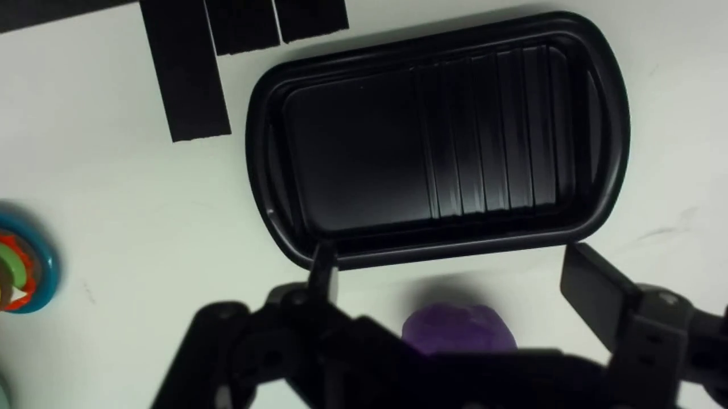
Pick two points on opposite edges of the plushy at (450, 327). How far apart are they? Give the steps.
True size ≈ 7.8 cm
Edge pixels: (402, 329), (506, 325)
Apparent size = √((506 - 402)² + (329 - 325)²) = 104 px
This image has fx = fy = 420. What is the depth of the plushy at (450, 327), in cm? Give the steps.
Depth = focal length × true size / apparent size = 420 × 7.8 / 104 = 31.5 cm
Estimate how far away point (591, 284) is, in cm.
13.6
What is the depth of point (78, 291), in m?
0.379
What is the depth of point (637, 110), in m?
0.294
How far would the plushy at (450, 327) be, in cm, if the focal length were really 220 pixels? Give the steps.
Depth = focal length × true size / apparent size = 220 × 7.8 / 104 = 16.5 cm
